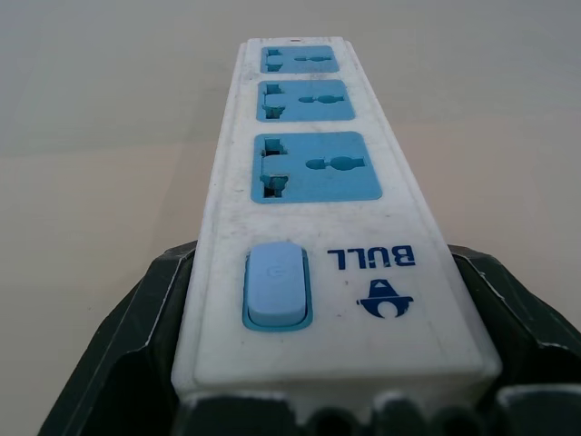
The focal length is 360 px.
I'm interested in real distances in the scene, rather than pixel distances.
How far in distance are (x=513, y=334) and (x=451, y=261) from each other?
0.057 ft

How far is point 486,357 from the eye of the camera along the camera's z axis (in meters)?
0.060

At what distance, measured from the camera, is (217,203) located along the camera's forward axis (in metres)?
0.086

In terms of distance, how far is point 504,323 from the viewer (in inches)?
2.46

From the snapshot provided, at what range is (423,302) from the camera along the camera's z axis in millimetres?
65

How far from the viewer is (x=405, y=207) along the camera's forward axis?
84mm

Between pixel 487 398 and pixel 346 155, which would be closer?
pixel 487 398

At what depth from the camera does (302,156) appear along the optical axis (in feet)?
0.323

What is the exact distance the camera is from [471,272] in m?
0.074

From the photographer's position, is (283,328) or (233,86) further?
(233,86)

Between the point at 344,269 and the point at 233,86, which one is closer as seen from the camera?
the point at 344,269

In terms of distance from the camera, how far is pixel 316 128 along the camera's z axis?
0.109m

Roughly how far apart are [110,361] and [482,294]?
0.222 ft

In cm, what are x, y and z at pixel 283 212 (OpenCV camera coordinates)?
(0.0, -0.1, 8.1)

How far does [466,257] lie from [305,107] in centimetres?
6.9

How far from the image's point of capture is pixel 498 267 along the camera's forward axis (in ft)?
0.243

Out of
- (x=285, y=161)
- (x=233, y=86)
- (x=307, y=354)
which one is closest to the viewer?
(x=307, y=354)

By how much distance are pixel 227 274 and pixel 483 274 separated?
0.168 feet

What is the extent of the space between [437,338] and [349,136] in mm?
64

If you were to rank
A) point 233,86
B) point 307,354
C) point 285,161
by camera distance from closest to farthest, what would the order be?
point 307,354
point 285,161
point 233,86

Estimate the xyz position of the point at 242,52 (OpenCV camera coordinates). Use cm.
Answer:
(-1.9, -7.2, 15.5)

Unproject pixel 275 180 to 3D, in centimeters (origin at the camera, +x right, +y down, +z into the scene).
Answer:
(-0.3, -1.0, 9.3)
